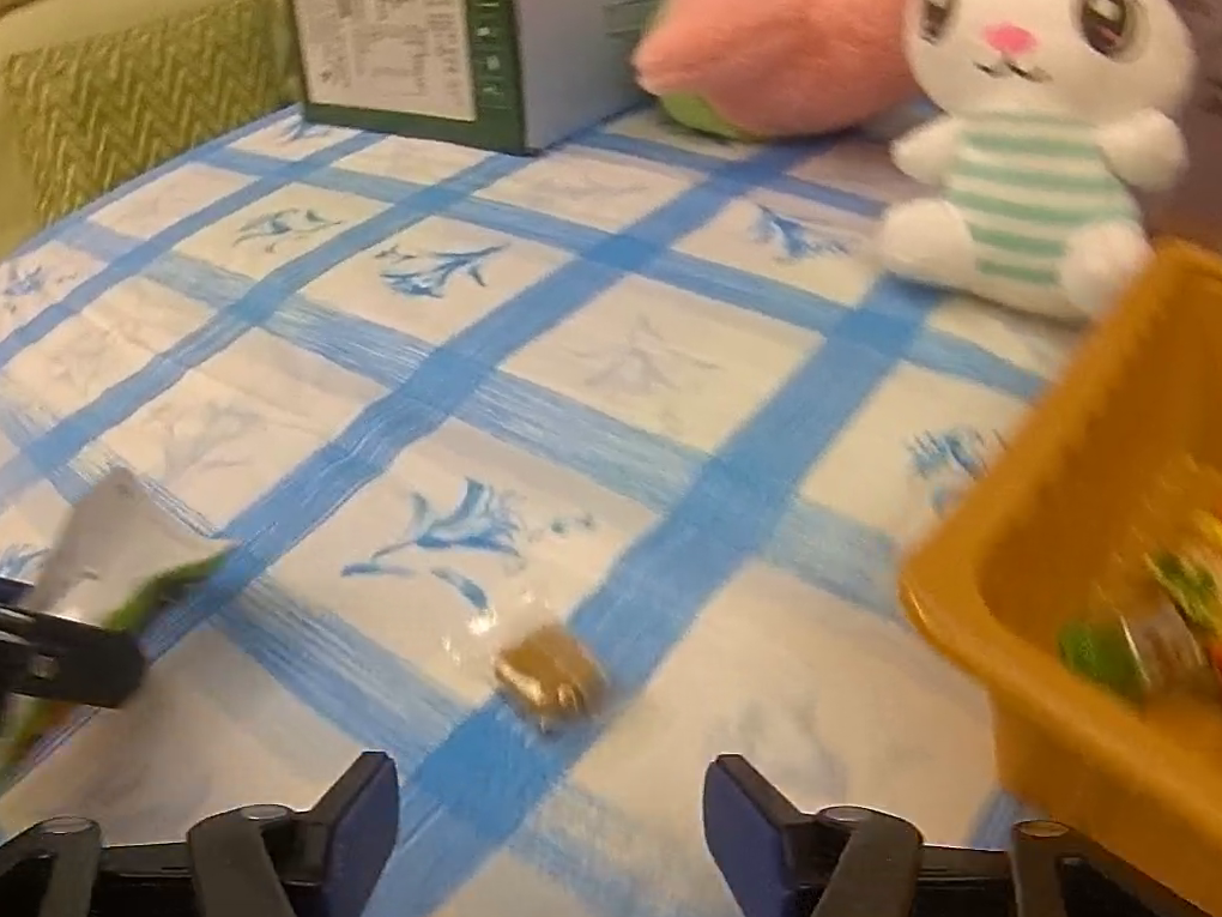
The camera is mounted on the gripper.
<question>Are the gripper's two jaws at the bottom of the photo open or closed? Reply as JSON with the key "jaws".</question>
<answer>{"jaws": "open"}</answer>
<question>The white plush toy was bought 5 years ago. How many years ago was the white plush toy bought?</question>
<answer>The white plush toy was bought 5 years ago.</answer>
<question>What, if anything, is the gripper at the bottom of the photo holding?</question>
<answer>The gripper at the bottom isn't holding anything.</answer>
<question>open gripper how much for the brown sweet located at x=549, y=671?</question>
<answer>2.6 cm</answer>
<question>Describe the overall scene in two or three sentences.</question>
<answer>A table is covered with a blue and white checked cloth with a floral pattern, and a small brown item in clear wrapping lies near an open black gripper. A yellow-orange bin holding colourful items is on the right, and part of another black gripper is on the left beside a white and green packet. At the back are a box, a pink plush toy and a white plush toy in a green and white striped top.</answer>
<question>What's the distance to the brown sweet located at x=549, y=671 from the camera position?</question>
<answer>21.9 cm</answer>
